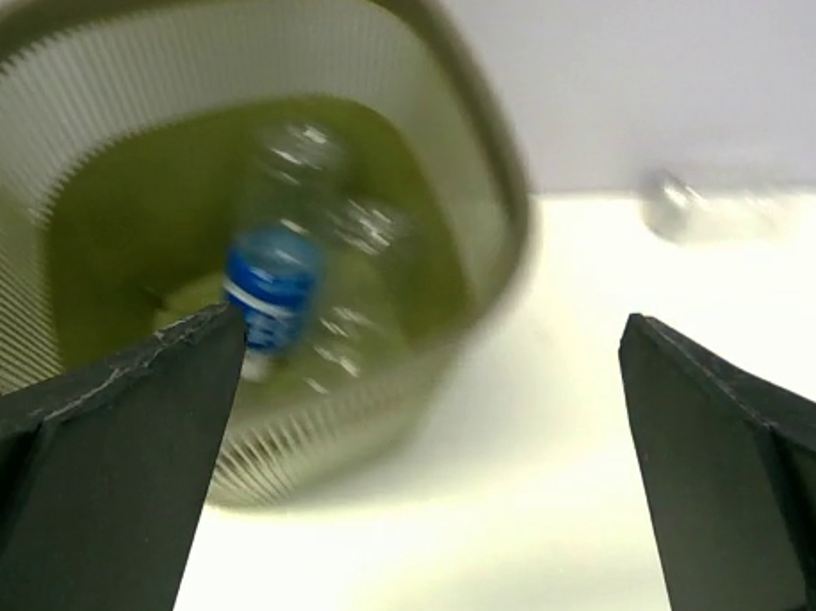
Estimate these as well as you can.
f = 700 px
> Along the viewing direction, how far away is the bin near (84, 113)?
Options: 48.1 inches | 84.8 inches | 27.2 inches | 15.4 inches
15.4 inches
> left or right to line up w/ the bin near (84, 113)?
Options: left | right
left
